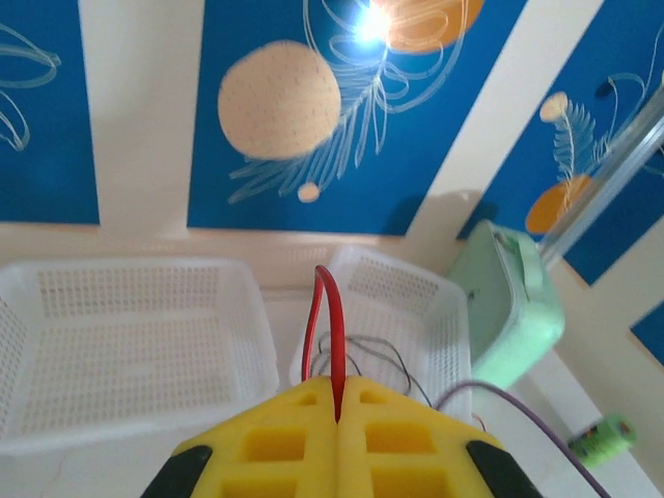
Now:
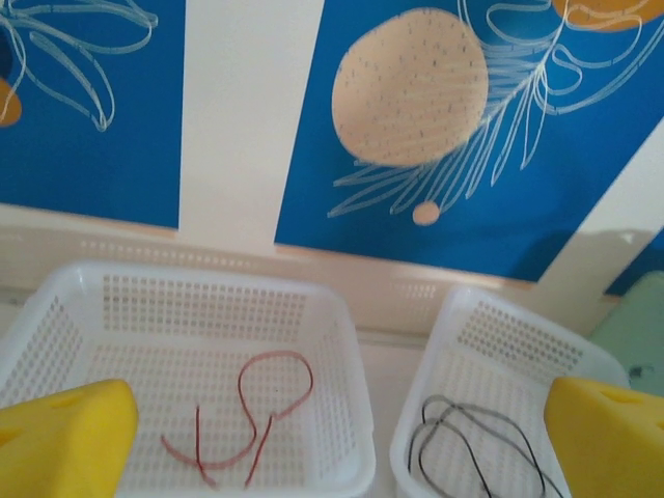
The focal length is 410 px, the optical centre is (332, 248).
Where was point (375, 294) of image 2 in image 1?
[277, 259]
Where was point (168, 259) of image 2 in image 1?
[94, 251]
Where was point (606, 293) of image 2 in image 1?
[457, 238]
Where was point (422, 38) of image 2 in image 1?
[283, 63]
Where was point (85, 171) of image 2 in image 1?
[6, 184]
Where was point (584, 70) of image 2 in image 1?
[409, 80]
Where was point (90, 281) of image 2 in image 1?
[26, 278]
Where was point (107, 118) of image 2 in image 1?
[21, 139]
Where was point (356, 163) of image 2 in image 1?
[246, 159]
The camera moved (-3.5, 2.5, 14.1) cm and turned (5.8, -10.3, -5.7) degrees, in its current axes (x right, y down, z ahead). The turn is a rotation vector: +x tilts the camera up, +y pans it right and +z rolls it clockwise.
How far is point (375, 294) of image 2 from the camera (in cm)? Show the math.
Same point in image 1: (277, 259)
Lens distortion: small
With the camera's turn undone = (277, 259) rotated by (-5.8, 10.3, 5.7) degrees = (348, 299)
Disparity in x = 348 - 375 = -27 px
Pixels from centre = 348 - 332 = 16 px
Depth = (focal length * move right - pixels from centre * move ahead) / disparity = (410 * (-3.5) - 16 * 14.1) / (-27) = (-1435 - 225.6) / (-27) = -1660.6 / (-27) = 61.5 cm
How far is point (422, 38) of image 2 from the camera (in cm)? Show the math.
Same point in image 1: (283, 63)
Lens distortion: small
With the camera's turn undone = (283, 63) rotated by (-5.8, 10.3, 5.7) degrees = (373, 111)
Disparity in y = 111 - 38 = 73 px
Pixels from centre = 111 - 248 = -137 px
Depth = (focal length * move down - pixels from centre * move ahead) / disparity = (410 * 2.5 - (-137) * 14.1) / 73 = (1025 - (-1931.7)) / 73 = 2956.7 / 73 = 40.5 cm
